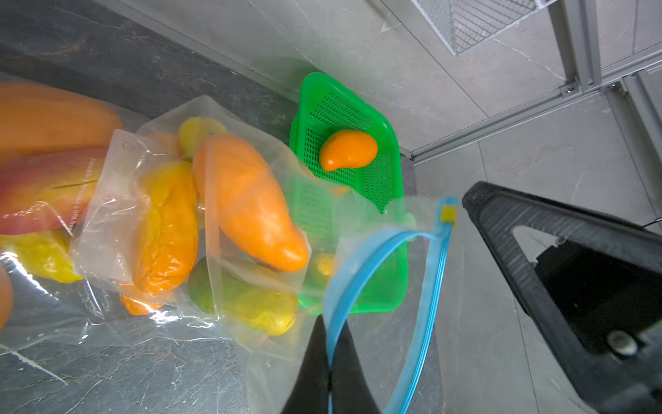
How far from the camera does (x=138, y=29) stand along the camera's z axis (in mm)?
329

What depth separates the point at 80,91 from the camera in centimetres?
27.3

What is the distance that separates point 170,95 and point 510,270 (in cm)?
42.5

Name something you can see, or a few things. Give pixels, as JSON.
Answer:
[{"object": "orange mango", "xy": [247, 200]}, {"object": "yellow slider", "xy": [447, 213]}]

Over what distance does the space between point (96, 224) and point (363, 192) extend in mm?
459

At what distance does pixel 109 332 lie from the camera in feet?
0.798

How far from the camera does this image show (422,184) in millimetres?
815

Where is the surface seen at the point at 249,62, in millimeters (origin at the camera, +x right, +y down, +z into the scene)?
(-155, -242, 442)

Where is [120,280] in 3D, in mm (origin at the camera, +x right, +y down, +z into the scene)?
(-177, 65, 194)

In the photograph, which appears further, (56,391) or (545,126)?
(545,126)

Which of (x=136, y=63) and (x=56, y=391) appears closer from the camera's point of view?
(x=56, y=391)

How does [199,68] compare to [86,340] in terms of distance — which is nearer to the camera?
[86,340]

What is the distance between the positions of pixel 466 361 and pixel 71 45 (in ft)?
3.232

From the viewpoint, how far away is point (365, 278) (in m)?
0.087

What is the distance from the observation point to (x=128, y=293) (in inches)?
7.96

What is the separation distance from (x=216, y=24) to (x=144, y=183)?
1.002 feet

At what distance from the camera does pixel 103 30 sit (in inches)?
11.88

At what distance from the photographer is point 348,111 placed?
1.578 feet
